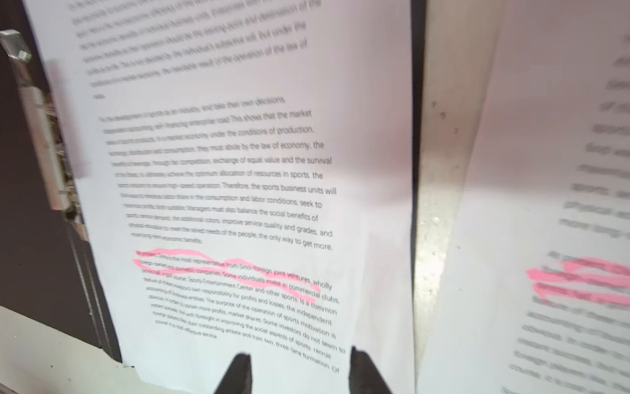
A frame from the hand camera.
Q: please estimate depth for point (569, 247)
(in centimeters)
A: 12.5
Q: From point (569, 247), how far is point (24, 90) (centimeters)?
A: 27.6
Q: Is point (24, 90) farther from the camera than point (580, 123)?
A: Yes.
